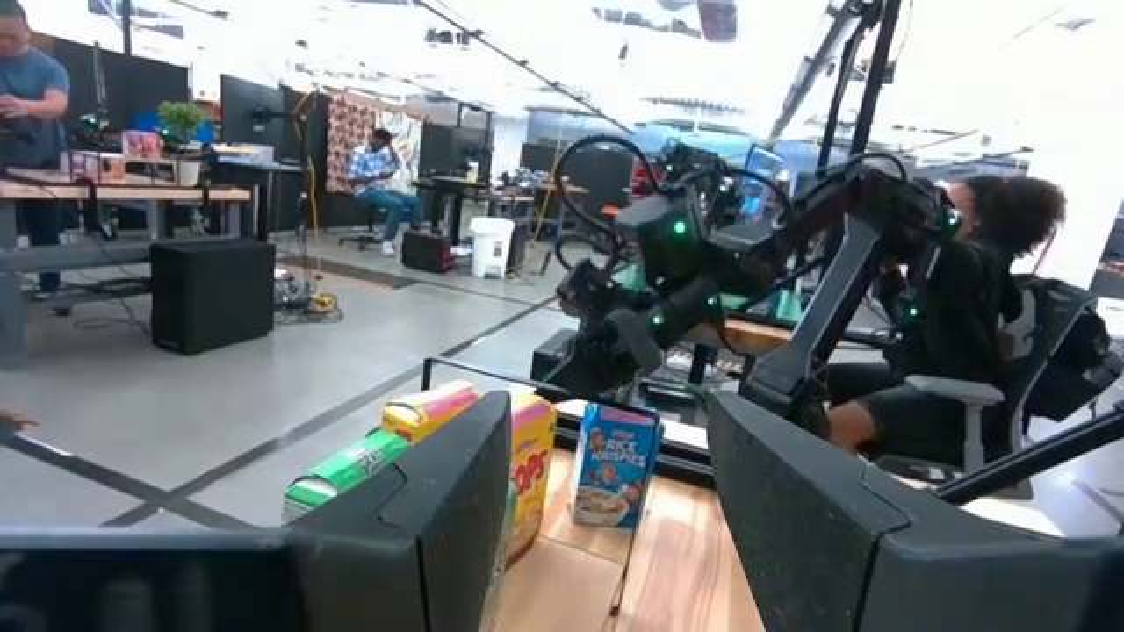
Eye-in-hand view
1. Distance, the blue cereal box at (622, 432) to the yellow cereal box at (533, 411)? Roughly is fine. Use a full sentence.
Measured point to point, the blue cereal box at (622, 432) and the yellow cereal box at (533, 411) are 6 inches apart.
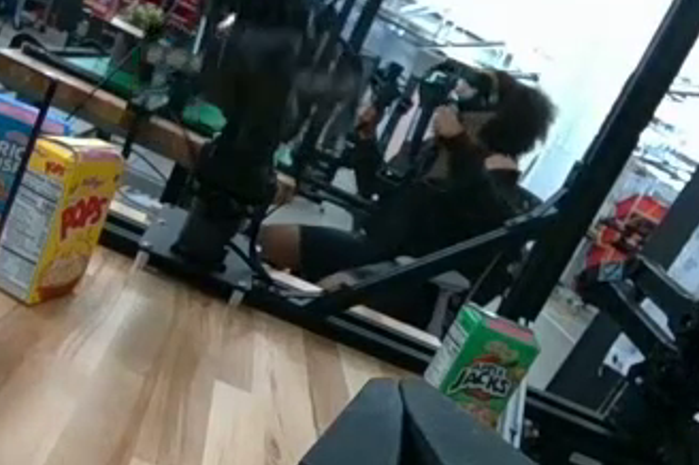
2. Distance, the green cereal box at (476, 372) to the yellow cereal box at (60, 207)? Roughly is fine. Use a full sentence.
Measured point to point, the green cereal box at (476, 372) and the yellow cereal box at (60, 207) are 16 inches apart.
